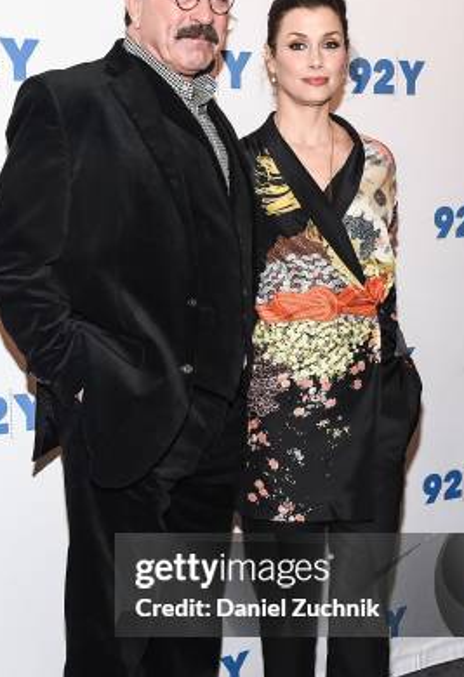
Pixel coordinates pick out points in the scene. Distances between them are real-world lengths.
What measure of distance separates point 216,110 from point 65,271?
555 mm

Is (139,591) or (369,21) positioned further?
(369,21)

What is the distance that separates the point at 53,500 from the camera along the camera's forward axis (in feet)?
11.0

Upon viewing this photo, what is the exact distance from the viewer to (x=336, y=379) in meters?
2.87

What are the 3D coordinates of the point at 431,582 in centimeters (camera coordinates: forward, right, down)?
(430, 69, 84)

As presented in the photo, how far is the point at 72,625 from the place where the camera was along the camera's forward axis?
2.66 metres

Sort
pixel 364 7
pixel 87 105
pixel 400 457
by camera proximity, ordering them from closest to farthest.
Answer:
pixel 87 105, pixel 400 457, pixel 364 7

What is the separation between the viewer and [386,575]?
10.1 ft

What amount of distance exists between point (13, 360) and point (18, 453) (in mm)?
252

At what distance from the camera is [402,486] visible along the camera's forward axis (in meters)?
3.00

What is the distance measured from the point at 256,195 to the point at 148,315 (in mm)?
471

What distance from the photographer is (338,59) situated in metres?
2.85

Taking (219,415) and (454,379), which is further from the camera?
(454,379)

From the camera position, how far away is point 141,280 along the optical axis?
2.51 metres

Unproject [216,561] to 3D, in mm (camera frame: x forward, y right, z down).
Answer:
(2919, -37, 527)

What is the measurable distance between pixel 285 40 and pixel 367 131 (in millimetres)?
1086

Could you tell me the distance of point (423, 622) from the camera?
4264 millimetres

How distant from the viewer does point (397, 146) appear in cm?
398

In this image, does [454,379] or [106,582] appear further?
[454,379]

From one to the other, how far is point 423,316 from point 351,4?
1.01 meters

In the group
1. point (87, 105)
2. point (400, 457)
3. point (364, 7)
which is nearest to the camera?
point (87, 105)

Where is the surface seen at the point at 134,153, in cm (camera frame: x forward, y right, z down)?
(250, -19, -37)

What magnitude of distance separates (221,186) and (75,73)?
374 mm
